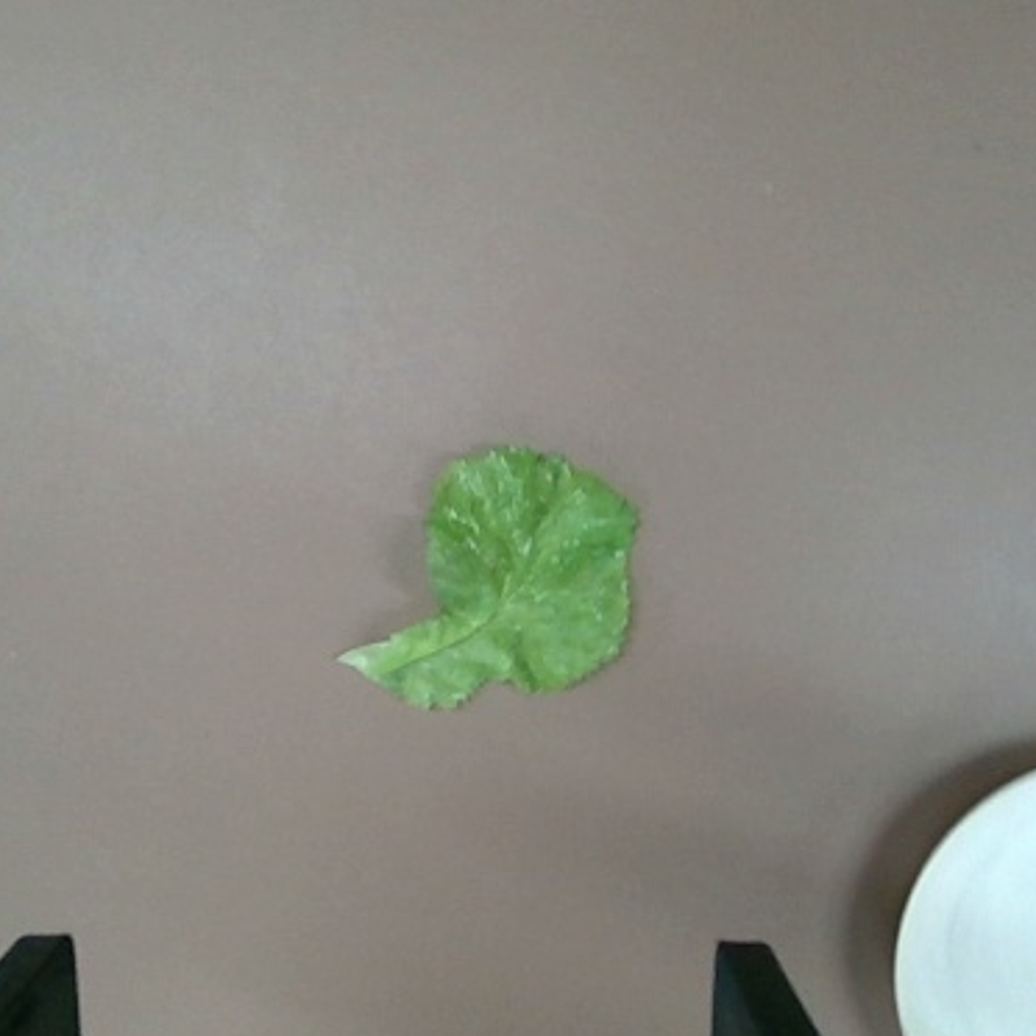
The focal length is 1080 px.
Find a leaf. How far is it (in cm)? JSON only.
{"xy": [530, 538], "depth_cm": 56.5}
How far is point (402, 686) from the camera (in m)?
0.581
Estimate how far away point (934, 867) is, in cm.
55.7
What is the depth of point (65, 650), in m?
0.592
